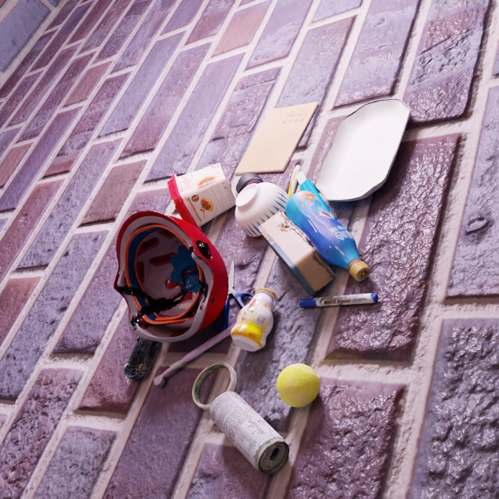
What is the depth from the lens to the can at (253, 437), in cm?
96.9
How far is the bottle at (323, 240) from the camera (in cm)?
112.4
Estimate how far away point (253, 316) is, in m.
1.071
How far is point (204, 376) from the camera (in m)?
1.086
